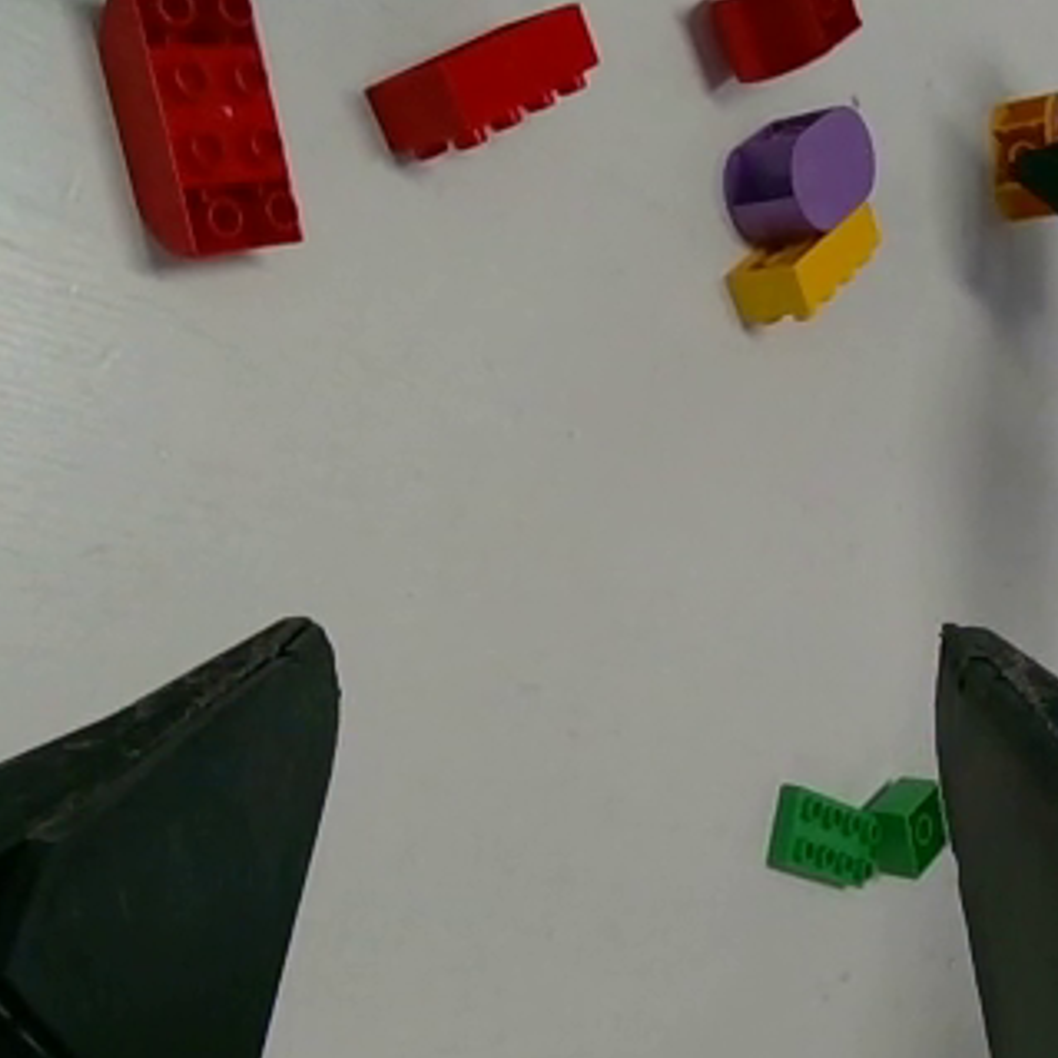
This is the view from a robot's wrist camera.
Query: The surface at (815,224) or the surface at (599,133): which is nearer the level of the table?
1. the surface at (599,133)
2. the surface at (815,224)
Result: 1. the surface at (599,133)
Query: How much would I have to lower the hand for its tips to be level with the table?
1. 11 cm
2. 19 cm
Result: 2. 19 cm
